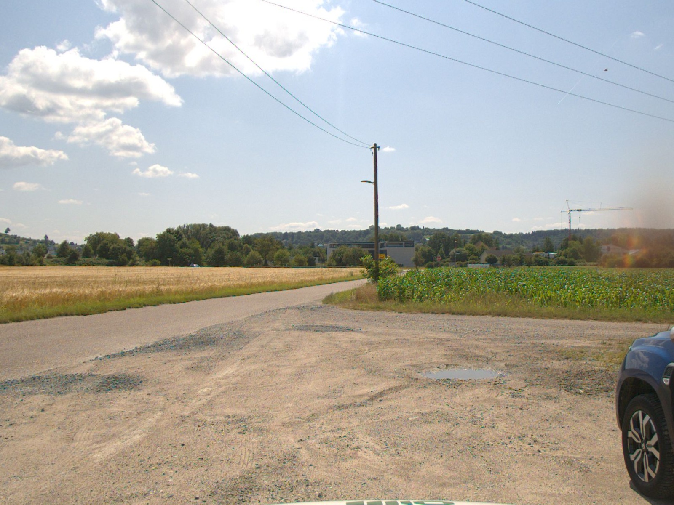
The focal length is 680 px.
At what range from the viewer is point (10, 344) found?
12.4 metres

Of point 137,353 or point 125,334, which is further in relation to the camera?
point 125,334

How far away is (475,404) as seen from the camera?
765 cm

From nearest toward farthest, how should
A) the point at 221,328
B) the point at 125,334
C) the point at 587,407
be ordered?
1. the point at 587,407
2. the point at 125,334
3. the point at 221,328

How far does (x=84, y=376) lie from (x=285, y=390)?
2821mm

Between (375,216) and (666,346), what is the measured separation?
36.4 metres

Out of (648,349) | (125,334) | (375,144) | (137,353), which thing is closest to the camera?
(648,349)

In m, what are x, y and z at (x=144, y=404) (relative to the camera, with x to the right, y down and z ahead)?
(-2.15, 1.62, 7.71)

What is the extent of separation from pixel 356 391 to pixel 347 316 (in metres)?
10.6

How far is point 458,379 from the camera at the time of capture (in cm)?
917

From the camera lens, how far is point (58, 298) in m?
20.9

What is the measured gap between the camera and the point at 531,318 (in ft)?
58.9

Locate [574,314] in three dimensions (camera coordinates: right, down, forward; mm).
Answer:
(6286, 1564, 17799)

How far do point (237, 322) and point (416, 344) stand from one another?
6304 mm

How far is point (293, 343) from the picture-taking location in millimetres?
12975

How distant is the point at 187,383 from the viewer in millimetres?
8917

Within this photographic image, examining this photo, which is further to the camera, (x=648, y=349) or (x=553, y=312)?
(x=553, y=312)

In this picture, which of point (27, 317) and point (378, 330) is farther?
point (27, 317)

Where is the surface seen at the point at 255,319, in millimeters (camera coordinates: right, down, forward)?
(-2152, 1705, 18214)

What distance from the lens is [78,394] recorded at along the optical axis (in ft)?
26.5

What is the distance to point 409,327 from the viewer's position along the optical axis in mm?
16162

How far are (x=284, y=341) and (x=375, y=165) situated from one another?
28647 millimetres

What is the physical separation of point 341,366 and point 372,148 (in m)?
32.0
